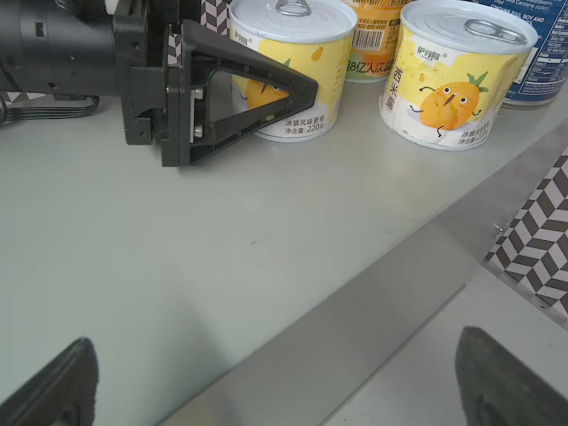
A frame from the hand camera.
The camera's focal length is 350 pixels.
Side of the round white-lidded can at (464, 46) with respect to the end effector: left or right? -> Right
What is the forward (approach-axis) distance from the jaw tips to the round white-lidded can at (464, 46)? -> 12.7 centimeters
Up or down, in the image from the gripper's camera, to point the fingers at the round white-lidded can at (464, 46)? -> Up
